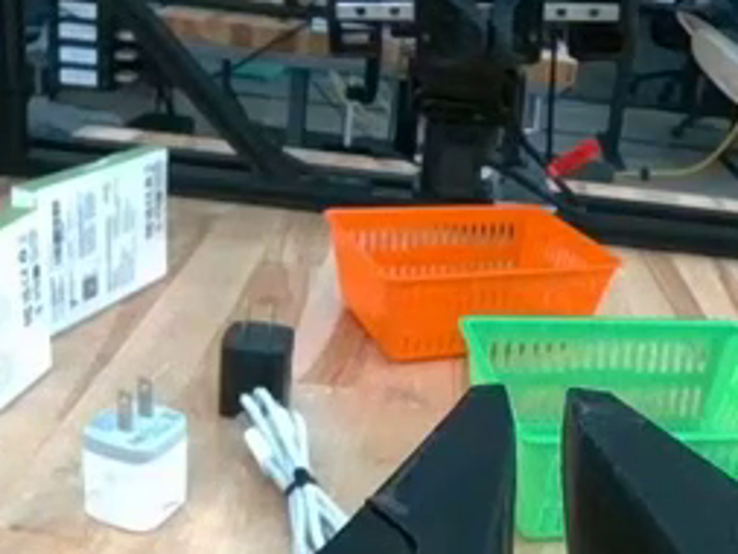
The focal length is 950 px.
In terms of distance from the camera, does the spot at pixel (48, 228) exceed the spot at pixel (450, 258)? No
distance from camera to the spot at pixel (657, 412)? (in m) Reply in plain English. Looking through the camera, the spot at pixel (657, 412) is about 0.487 meters away.
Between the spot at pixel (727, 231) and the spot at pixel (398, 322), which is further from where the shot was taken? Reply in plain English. Between the spot at pixel (398, 322) and the spot at pixel (727, 231), the more distant from the lens is the spot at pixel (727, 231).
